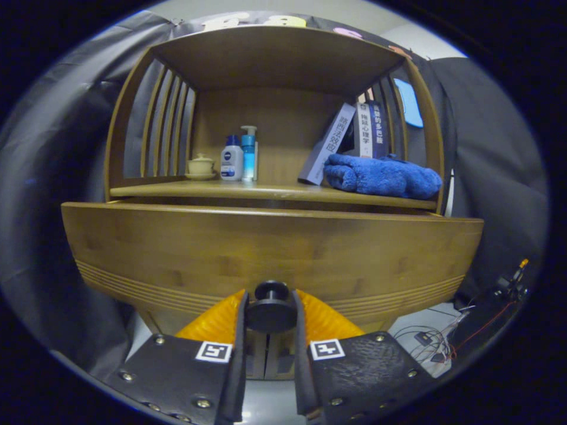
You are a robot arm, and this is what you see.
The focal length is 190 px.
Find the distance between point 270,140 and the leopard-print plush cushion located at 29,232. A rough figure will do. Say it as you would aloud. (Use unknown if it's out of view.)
unknown

What's the distance from my viewpoint to point 354,195? A rough figure will do. Say it as you would aloud.
two hundred forty millimetres

Give the pixel coordinates of the drawer. (Use unknown if it's out of view.)
272,254

Quick sanity check: point 201,126 more than 400 millimetres out from the camera?
yes

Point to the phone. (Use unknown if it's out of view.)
unknown

